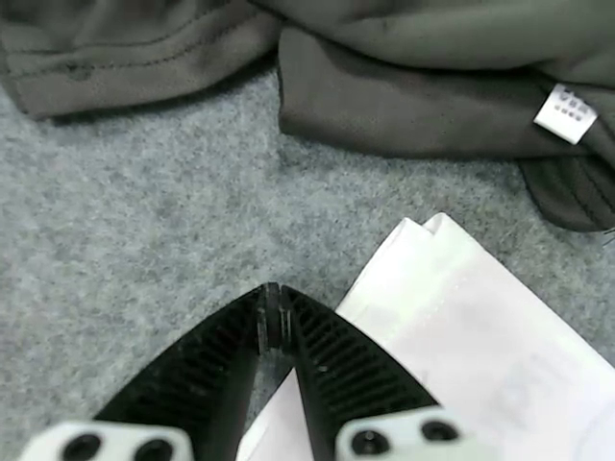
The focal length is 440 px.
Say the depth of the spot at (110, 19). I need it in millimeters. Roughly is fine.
122
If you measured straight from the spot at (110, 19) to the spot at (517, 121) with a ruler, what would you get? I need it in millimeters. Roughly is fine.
122
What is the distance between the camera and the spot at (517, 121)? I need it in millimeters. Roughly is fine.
133
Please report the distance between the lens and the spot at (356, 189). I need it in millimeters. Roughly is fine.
145
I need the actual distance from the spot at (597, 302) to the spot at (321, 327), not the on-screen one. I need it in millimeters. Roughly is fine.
117
